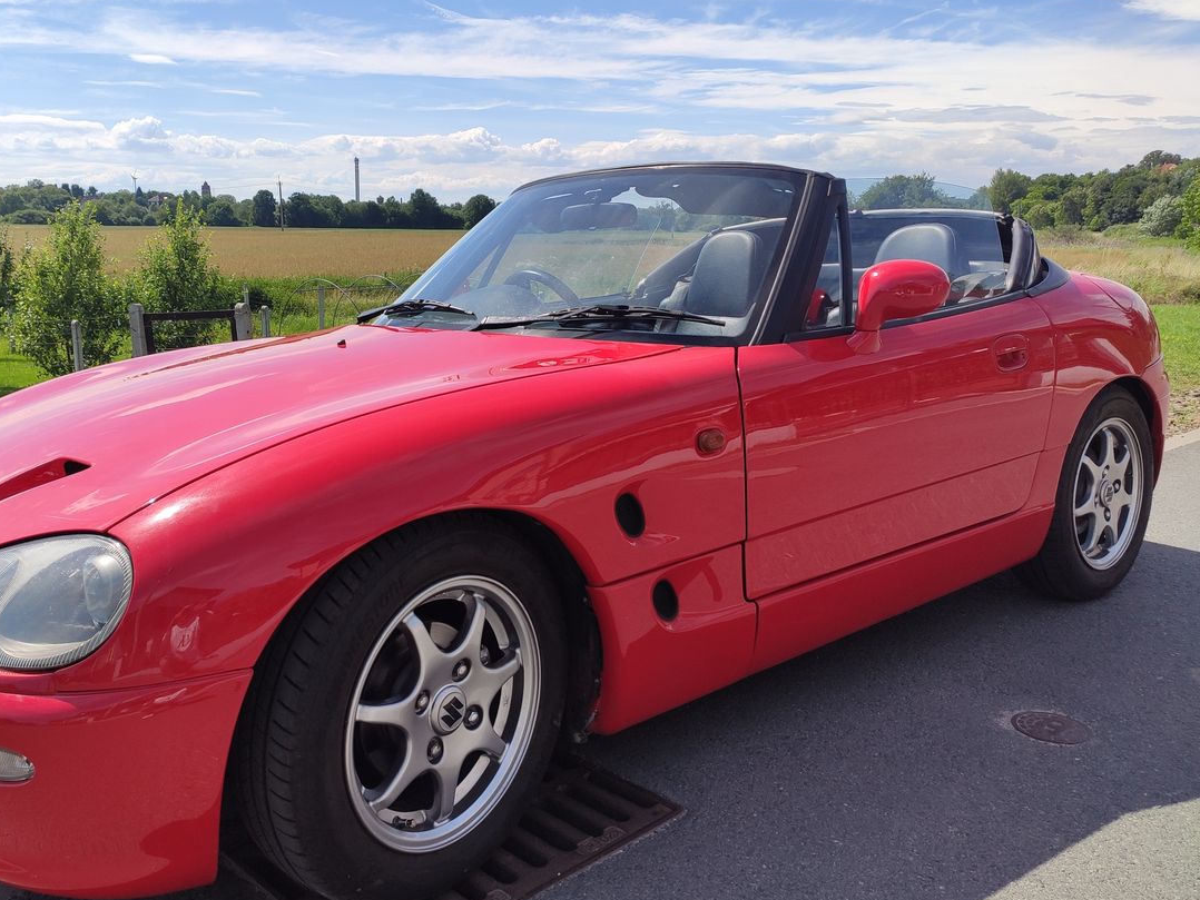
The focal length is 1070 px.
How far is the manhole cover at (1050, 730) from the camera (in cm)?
302.7
